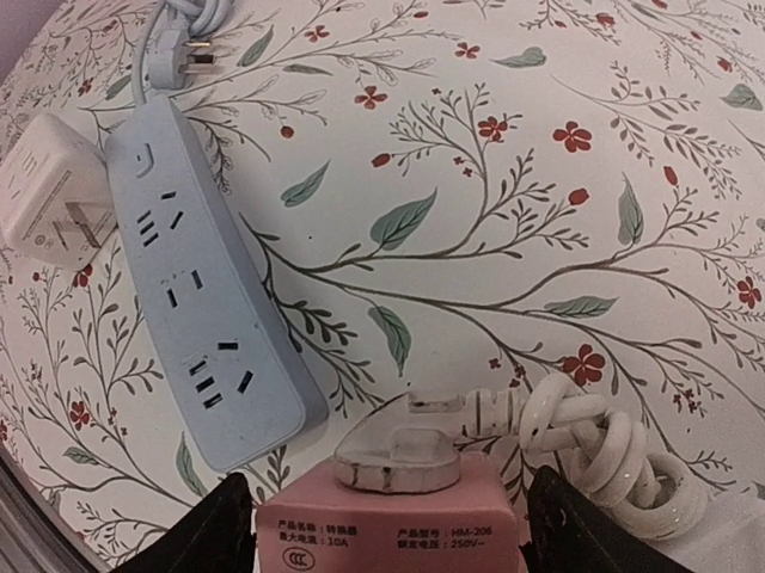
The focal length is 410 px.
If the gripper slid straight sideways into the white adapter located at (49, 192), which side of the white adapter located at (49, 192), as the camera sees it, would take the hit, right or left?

Right

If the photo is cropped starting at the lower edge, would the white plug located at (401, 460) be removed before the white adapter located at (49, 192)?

Yes

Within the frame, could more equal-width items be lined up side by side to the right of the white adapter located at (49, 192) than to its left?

Yes

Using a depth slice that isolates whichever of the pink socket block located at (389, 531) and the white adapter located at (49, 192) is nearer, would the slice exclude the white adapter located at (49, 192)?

Yes

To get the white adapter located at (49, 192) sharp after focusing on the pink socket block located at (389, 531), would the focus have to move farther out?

Yes

